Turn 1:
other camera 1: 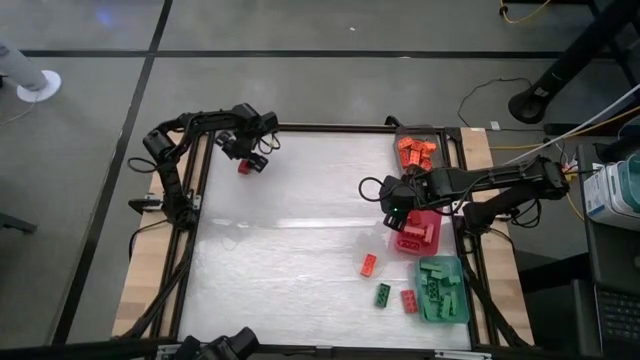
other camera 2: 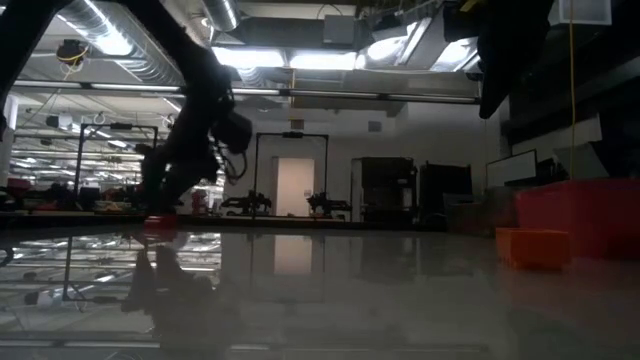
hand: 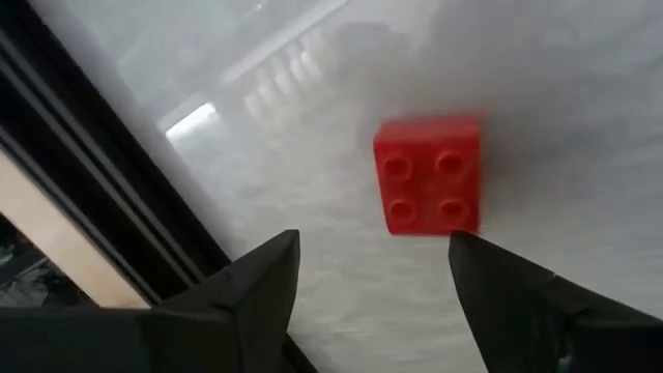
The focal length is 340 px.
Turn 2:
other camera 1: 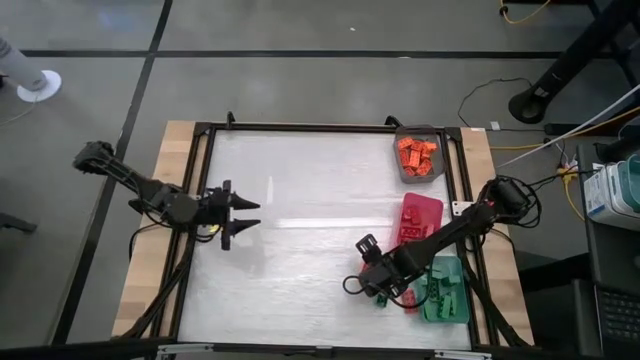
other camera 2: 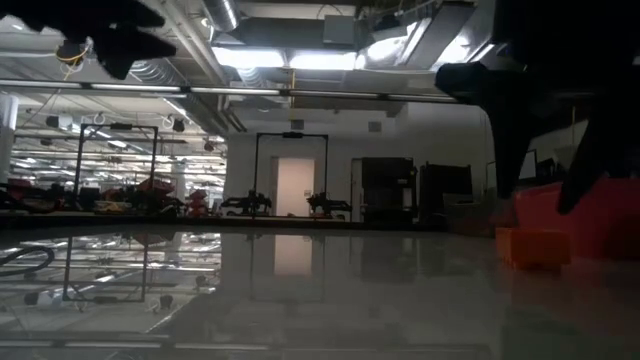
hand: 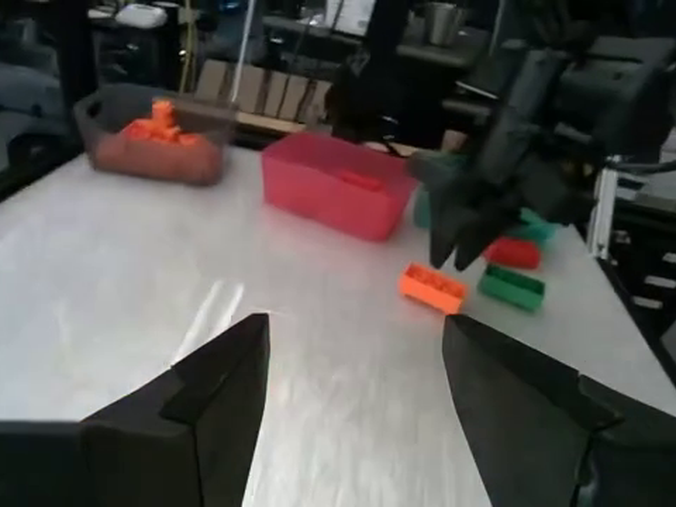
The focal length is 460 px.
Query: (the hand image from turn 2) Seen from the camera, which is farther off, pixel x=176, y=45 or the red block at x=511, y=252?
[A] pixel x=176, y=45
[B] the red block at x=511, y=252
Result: A
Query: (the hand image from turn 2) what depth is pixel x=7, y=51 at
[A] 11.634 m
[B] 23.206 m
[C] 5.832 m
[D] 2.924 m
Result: D
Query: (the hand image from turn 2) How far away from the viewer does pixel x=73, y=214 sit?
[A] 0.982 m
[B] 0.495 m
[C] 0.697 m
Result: B
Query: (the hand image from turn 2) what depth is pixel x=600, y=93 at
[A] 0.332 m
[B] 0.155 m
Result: A
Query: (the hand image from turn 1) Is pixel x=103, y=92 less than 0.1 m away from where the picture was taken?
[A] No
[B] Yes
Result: A
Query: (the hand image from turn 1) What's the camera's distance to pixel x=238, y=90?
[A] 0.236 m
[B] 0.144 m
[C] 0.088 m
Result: B
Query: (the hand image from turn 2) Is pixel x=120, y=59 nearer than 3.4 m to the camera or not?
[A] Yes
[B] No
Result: A
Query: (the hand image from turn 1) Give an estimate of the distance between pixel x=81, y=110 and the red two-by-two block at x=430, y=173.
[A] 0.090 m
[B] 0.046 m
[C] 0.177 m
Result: C
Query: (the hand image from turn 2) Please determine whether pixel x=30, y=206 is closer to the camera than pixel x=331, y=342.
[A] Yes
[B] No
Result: B
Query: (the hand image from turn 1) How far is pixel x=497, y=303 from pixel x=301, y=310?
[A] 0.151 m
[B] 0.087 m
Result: A
